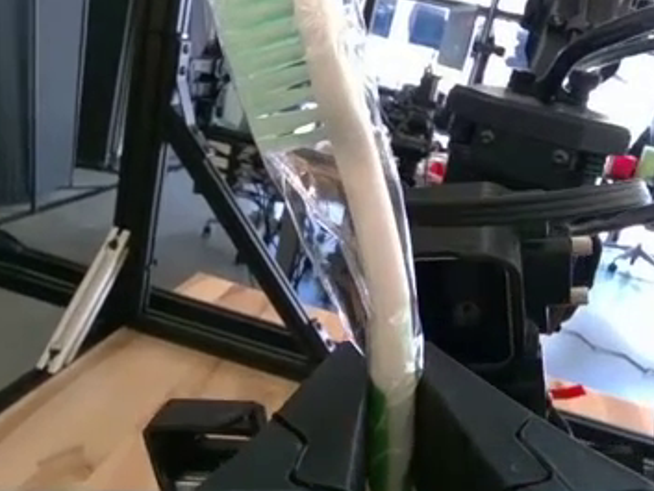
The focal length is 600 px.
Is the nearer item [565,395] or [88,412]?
[88,412]

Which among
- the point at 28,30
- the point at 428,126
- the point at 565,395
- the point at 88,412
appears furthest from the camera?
the point at 28,30

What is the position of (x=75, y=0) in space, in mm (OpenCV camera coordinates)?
(-1274, -1237, 3115)

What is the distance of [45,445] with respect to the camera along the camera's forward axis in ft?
1.47

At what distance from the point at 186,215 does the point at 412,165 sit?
2.14 m

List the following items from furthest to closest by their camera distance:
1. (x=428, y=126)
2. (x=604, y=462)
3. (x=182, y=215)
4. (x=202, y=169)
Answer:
(x=182, y=215) > (x=428, y=126) > (x=202, y=169) > (x=604, y=462)

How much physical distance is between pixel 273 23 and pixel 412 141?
146.4 centimetres

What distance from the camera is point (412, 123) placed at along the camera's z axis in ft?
5.06

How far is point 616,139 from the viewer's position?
206 millimetres

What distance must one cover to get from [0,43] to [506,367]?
10.289ft

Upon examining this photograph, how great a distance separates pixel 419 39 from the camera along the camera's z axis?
3403 millimetres

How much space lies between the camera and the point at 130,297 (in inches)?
24.33

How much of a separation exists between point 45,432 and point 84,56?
3.34 metres

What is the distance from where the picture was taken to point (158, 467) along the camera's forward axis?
7.39 inches

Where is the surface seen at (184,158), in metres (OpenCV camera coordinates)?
(-0.133, -0.081, 0.573)

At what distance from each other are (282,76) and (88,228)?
10.531ft

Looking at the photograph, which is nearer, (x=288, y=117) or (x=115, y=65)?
(x=288, y=117)

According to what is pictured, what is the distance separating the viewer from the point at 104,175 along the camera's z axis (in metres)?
3.83

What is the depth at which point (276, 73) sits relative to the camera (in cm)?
9.1

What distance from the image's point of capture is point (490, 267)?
0.17m

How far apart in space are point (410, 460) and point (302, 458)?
33 millimetres

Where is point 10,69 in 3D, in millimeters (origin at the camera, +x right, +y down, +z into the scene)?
(-1460, -810, 2832)

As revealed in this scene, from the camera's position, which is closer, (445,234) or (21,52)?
(445,234)
